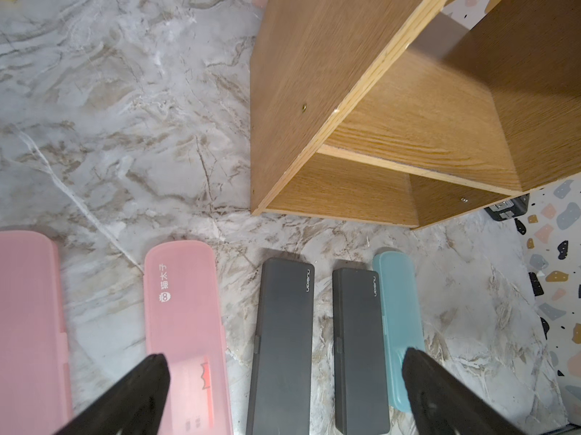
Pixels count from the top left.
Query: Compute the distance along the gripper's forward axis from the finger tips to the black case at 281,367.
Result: Roughly 11.9 cm.
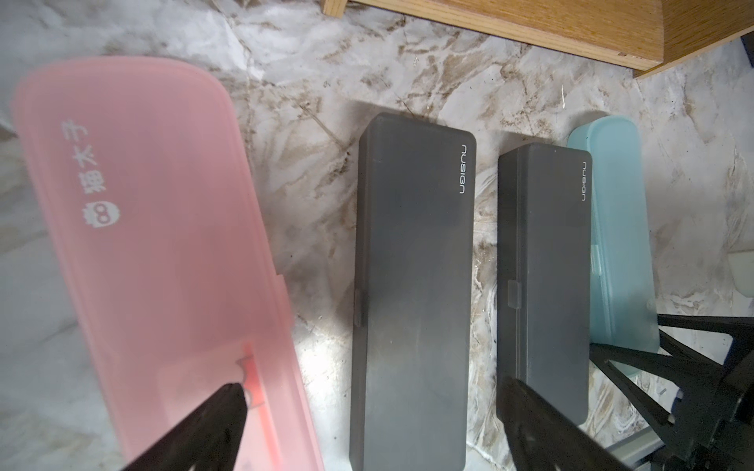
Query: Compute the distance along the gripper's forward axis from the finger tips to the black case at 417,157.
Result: Roughly 8.7 cm.
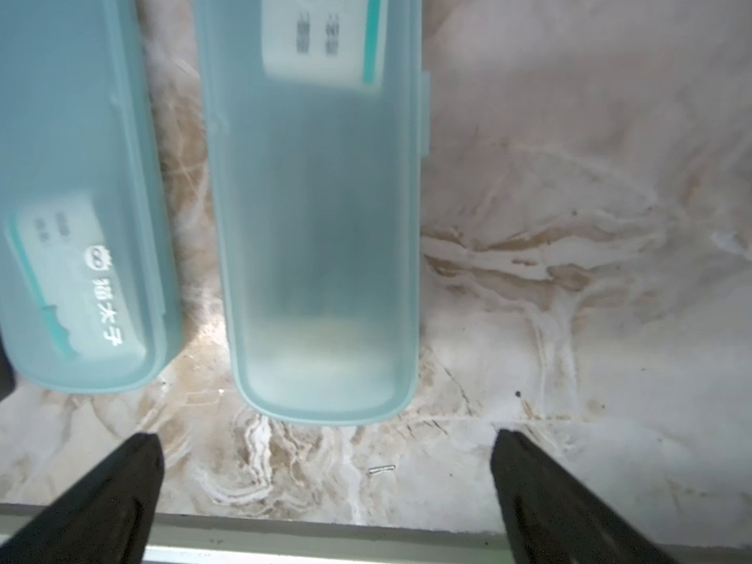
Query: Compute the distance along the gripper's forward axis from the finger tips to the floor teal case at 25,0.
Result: Roughly 8.2 cm.
